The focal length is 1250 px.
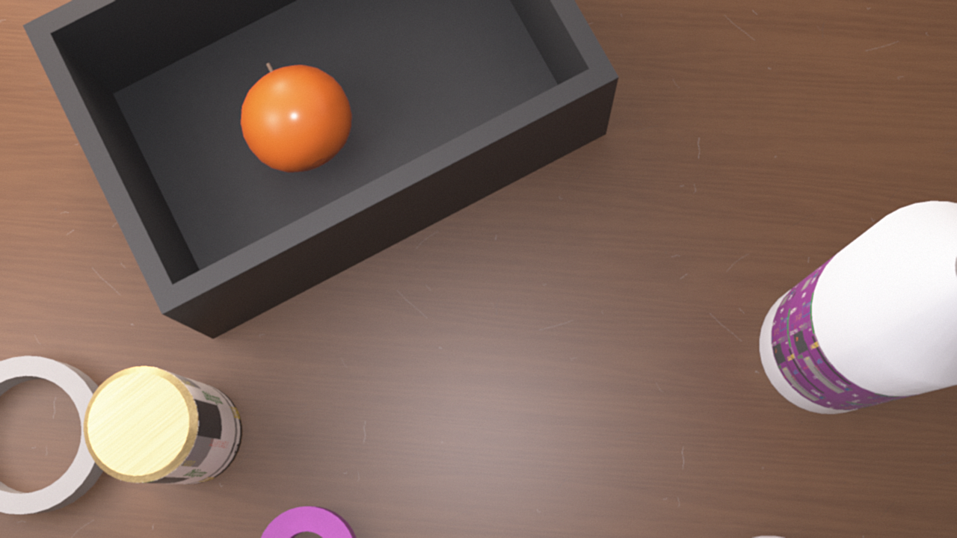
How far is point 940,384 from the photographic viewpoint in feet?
1.94

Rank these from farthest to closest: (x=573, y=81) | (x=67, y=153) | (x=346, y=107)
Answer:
(x=67, y=153)
(x=346, y=107)
(x=573, y=81)

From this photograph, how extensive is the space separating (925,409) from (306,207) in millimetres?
431

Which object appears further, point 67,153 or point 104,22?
point 67,153

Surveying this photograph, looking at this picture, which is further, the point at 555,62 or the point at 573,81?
the point at 555,62

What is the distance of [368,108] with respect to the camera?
86.1 cm

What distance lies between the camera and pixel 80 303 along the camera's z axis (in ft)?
2.78

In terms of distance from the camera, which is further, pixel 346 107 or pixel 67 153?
pixel 67 153

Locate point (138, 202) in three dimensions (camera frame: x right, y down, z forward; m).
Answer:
(-0.205, -0.040, 0.753)

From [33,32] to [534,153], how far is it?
0.32m

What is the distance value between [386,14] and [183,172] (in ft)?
0.58

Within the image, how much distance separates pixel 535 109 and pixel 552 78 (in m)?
0.13

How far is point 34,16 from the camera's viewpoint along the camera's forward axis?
88.6 centimetres

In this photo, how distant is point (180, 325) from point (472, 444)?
21.2cm

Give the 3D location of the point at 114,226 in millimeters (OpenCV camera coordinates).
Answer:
(-249, -29, 856)

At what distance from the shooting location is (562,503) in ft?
2.67

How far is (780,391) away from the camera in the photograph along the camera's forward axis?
2.673 ft

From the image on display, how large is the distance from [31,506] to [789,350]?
1.594 ft

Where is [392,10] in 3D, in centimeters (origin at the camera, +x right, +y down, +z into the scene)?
(-6.0, -18.1, 87.3)

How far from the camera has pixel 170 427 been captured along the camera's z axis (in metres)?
0.71

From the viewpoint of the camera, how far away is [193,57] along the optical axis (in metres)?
0.87

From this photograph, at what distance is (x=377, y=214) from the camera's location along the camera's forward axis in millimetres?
754

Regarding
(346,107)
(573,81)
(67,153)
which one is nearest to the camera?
(573,81)
